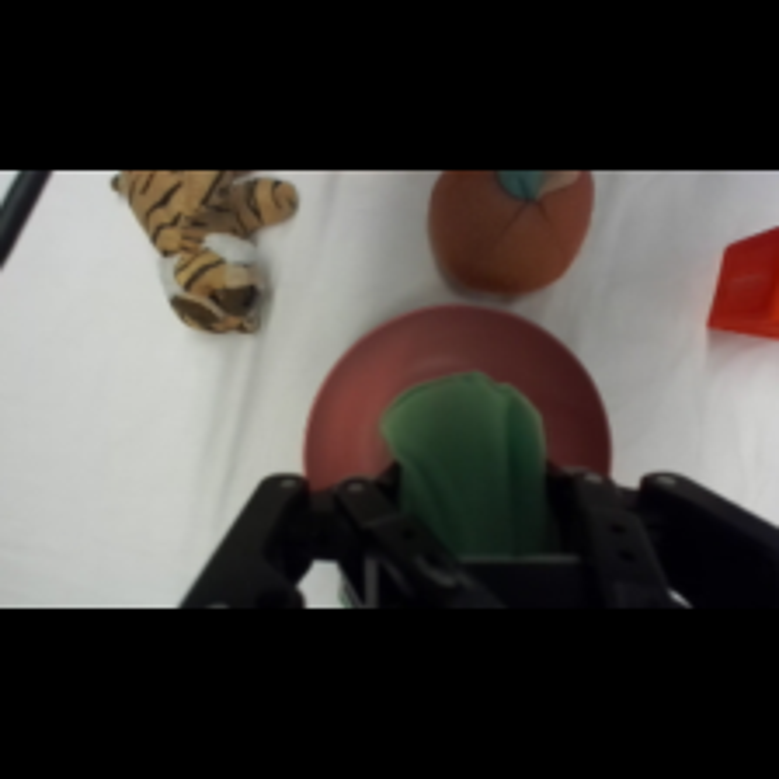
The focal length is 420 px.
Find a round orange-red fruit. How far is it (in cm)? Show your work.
Location: (509, 227)
Edges: (429, 234), (585, 234)
Span in pixels = 585 - 429 = 156 px
Real span ≈ 8.7 cm
Distance from the camera = focal length × real span / span in pixels = 420 × 8.7 / 156 = 23.4 cm
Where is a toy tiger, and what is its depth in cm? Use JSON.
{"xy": [206, 238], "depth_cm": 25.0}
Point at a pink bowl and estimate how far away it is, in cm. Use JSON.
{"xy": [356, 391], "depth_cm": 27.1}
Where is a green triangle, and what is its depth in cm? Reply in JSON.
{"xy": [467, 460], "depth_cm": 13.2}
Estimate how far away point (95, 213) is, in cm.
29.9
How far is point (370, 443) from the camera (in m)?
0.29
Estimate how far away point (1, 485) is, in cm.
31.8
